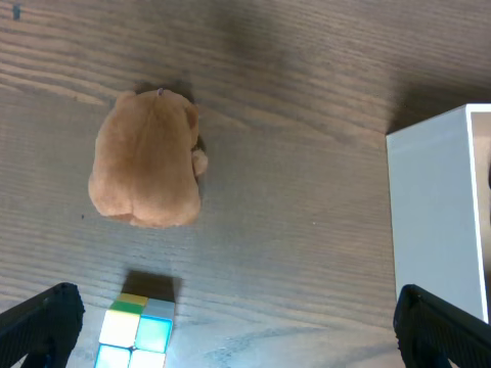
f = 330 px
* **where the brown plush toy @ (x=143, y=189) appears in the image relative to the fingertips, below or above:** above
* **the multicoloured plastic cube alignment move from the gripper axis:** left 3in / down 5in
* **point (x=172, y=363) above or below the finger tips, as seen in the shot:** below
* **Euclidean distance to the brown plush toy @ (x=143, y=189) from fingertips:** 6in
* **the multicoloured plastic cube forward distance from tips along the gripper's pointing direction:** 4in
